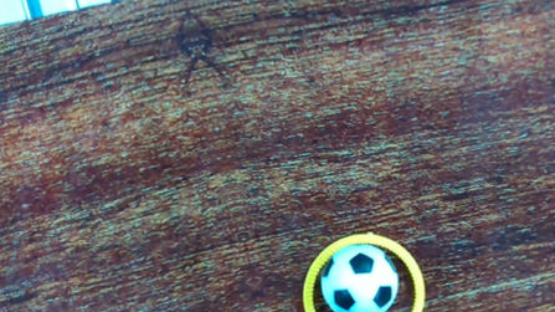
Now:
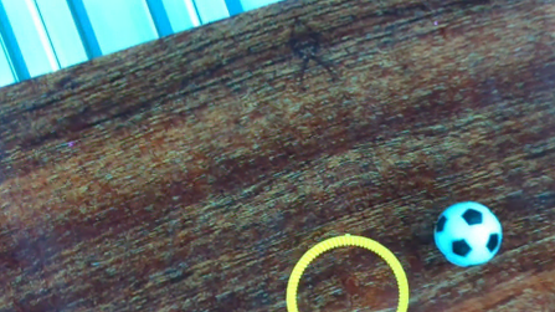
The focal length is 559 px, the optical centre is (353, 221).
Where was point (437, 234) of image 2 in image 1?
[323, 279]
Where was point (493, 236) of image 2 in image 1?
[384, 289]
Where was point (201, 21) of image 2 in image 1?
[78, 5]
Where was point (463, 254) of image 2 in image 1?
[347, 306]
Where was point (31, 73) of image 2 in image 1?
out of view
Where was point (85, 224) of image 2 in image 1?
out of view
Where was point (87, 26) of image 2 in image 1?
out of view
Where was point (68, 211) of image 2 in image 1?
out of view
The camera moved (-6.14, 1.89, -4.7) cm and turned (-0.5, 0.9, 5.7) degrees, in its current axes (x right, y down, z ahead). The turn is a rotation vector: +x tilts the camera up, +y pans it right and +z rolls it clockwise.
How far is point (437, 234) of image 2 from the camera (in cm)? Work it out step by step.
In image 1: (323, 279)
Lens distortion: small
Corrected for the turn = (323, 279) rotated by (0.5, -0.9, -5.7) degrees = (320, 277)
Shift in x = 320 - 437 = -117 px
Pixels from centre = 320 - 353 = -33 px
Depth = (focal length * move right - pixels from centre * move ahead) / shift = (559 * (-6.14) - (-33) * (-4.7)) / (-117) = (-3432.26 - 155.1) / (-117) = -3587.36 / (-117) = 30.7 cm
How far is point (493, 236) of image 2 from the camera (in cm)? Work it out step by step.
In image 1: (384, 289)
Lens distortion: small
Corrected for the turn = (384, 289) rotated by (0.5, -0.9, -5.7) degrees = (382, 281)
Shift in x = 382 - 493 = -111 px
Pixels from centre = 382 - 353 = 29 px
Depth = (focal length * move right - pixels from centre * move ahead) / shift = (559 * (-6.14) - 29 * (-4.7)) / (-111) = (-3432.26 - (-136.3)) / (-111) = -3295.96 / (-111) = 29.7 cm
